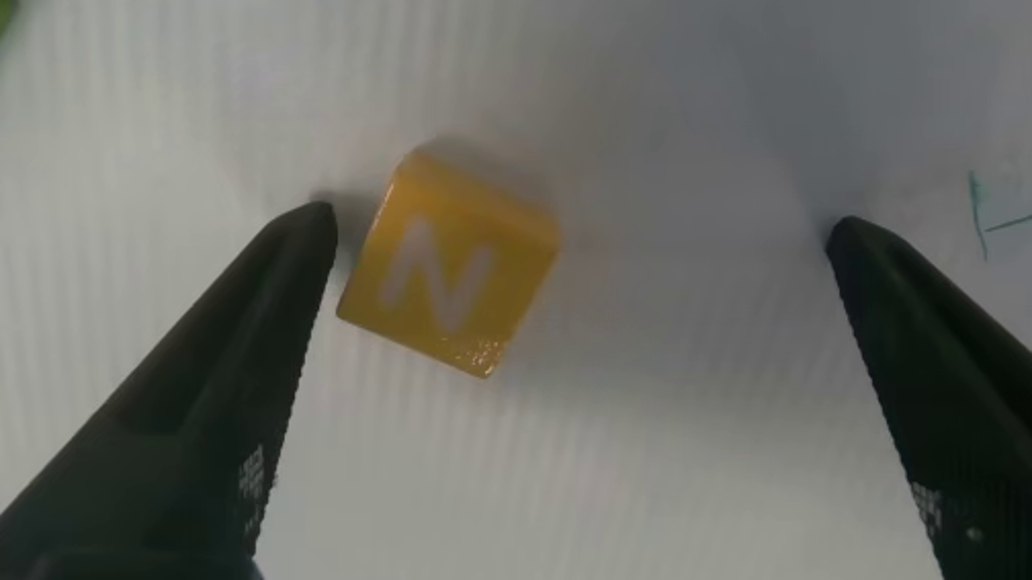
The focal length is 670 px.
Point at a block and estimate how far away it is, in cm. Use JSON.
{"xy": [459, 251], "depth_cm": 10.5}
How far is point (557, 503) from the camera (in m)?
0.145
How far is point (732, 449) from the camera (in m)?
0.139
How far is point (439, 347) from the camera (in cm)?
11.2
